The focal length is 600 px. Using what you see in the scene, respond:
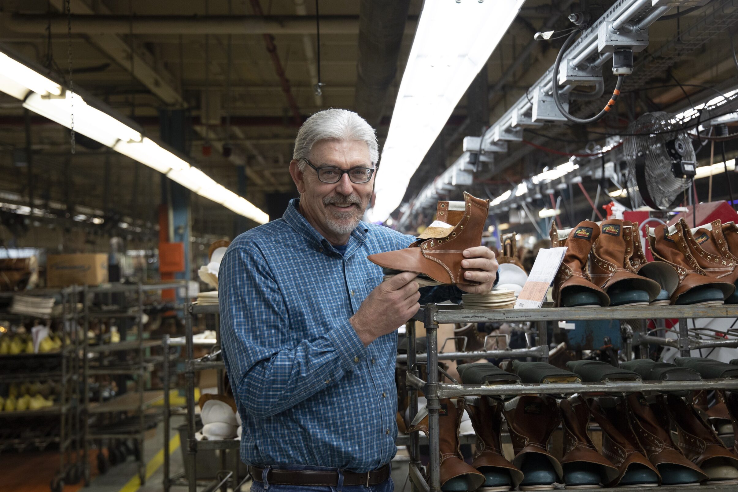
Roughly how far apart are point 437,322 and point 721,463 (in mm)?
1092

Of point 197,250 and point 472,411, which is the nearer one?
point 472,411

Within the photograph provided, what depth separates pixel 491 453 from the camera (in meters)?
2.07

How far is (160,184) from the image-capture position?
976 cm

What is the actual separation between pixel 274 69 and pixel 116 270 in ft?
12.2

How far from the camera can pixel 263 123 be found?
34.5 feet

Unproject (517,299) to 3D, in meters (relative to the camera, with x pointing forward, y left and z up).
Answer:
(2.05, -0.51, -0.18)

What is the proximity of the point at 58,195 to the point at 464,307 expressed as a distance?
19.8 meters

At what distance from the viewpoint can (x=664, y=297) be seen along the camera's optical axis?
1.92 meters

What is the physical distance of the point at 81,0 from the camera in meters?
5.93

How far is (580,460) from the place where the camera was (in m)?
1.99

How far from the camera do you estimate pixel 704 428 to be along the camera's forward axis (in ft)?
6.96

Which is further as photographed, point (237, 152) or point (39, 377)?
point (237, 152)

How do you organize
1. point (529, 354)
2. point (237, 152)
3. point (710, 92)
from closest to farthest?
point (529, 354), point (710, 92), point (237, 152)

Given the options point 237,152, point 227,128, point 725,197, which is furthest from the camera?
point 237,152

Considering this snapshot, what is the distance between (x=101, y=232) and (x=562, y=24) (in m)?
11.0

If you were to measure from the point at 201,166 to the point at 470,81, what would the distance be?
12.5m

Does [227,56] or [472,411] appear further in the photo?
[227,56]

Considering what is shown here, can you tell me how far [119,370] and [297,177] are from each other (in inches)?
200

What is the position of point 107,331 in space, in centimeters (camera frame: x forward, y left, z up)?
(880, 380, -125)

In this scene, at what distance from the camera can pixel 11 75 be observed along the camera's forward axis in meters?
3.21

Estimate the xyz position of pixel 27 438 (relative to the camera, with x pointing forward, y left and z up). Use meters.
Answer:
(6.05, 3.40, -1.92)

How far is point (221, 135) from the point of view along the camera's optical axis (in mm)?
11613
